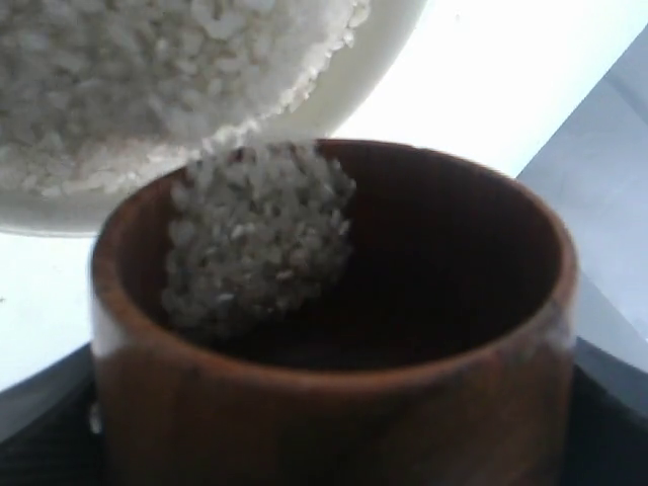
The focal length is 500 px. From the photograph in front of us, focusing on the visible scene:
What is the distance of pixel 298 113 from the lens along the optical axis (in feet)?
0.47

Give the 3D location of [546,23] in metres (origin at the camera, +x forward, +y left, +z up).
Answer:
(0.268, -0.118, 0.106)

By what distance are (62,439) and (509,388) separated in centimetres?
6.4

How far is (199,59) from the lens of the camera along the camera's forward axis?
112 mm

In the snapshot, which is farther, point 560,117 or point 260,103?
point 560,117

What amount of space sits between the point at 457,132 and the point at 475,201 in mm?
204

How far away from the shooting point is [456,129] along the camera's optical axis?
29.5 centimetres

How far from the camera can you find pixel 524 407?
66 mm

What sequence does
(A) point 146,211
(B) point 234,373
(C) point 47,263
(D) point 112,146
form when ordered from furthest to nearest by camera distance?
(C) point 47,263
(D) point 112,146
(A) point 146,211
(B) point 234,373

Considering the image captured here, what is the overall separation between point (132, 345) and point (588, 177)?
57.4cm

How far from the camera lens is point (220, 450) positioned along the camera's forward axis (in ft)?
0.20

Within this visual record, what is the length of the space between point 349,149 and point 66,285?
0.15 metres

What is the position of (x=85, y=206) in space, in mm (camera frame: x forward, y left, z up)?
(120, 57, 4)

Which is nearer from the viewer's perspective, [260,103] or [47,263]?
[260,103]

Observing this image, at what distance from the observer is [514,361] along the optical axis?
0.208 ft

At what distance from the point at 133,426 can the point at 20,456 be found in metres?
0.01

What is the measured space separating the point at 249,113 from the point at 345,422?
96 millimetres

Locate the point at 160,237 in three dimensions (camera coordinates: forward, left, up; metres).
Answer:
(0.096, 0.031, -0.003)

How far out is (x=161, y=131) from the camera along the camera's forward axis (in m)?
0.12

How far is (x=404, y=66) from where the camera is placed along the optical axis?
0.23m

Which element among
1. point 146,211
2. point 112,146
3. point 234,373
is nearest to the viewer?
point 234,373

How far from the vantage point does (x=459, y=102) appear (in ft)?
0.90

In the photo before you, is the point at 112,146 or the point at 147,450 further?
the point at 112,146
